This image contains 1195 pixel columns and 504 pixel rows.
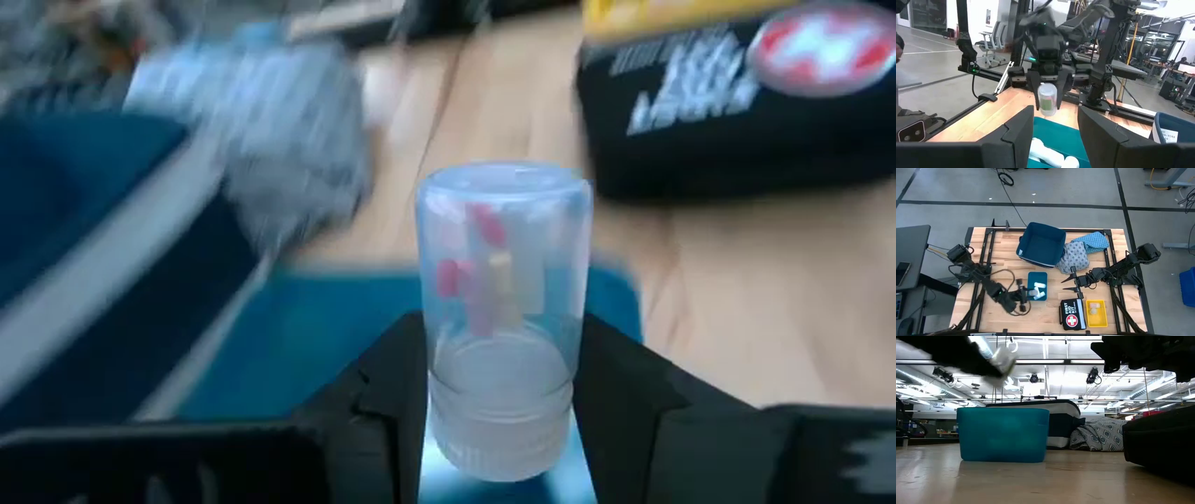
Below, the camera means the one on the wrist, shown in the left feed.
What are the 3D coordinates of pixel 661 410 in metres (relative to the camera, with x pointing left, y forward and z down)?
(-0.029, 0.062, 0.021)

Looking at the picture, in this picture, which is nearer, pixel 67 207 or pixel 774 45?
pixel 774 45

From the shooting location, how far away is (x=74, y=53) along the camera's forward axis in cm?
229.1

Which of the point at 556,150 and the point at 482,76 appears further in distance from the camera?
the point at 482,76

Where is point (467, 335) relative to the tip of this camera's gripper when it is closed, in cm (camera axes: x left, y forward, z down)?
(0.7, -2.7, -0.5)

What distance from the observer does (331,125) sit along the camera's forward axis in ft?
1.186

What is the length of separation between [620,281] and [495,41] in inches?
16.41

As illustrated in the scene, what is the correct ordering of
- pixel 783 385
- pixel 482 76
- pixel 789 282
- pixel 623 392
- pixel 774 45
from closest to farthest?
pixel 623 392 → pixel 783 385 → pixel 789 282 → pixel 774 45 → pixel 482 76

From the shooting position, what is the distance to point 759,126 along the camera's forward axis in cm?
23.3

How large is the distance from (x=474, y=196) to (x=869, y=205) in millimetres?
283

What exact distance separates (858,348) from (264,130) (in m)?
0.373

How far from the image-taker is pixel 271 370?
0.784 feet

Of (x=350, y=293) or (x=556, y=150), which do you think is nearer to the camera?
(x=350, y=293)

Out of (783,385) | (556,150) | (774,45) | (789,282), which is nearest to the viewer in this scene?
(783,385)

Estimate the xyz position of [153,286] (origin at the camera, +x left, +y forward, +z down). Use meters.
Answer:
(0.149, 0.224, 0.015)

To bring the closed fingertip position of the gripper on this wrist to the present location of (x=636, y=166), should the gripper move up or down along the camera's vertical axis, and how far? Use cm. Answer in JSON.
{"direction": "up", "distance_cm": 6.9}

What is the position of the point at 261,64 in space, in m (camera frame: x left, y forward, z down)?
(0.165, 0.390, -0.167)

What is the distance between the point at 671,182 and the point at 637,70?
0.081m

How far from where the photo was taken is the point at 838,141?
0.746 feet

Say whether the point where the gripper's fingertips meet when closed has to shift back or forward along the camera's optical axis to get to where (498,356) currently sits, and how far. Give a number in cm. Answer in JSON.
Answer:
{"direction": "back", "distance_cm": 2.7}

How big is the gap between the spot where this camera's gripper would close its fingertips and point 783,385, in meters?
0.164

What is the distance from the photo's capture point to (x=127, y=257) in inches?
8.07

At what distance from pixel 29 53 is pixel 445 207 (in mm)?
3293

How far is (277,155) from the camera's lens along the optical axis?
12.92 inches

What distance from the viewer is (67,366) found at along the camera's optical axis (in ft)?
0.649

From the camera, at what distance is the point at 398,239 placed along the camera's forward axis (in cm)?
32.9

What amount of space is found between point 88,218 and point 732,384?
291 millimetres
